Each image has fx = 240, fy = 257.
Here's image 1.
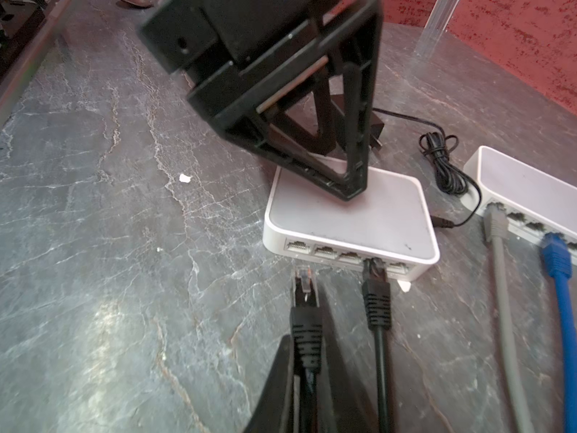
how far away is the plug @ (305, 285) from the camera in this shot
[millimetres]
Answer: Approx. 111 millimeters.
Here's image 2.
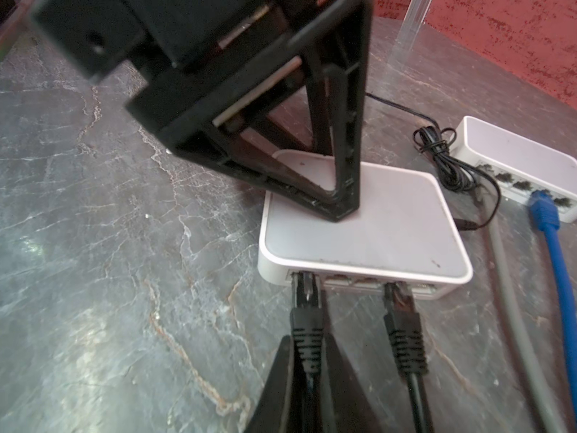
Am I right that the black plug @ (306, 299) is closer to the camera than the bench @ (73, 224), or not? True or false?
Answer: True.
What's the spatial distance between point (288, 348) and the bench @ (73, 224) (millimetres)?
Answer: Approx. 118 millimeters.
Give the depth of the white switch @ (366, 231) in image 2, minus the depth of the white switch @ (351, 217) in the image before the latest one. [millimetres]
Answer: -28 millimeters.
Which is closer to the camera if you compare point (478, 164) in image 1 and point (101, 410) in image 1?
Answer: Point (101, 410) in image 1.
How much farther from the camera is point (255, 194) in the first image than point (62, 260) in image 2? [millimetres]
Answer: 59 millimeters.
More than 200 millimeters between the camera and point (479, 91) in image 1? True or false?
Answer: True.
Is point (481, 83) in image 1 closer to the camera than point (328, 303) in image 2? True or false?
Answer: False.
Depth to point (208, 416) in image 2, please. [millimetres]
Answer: Approx. 88 millimeters.
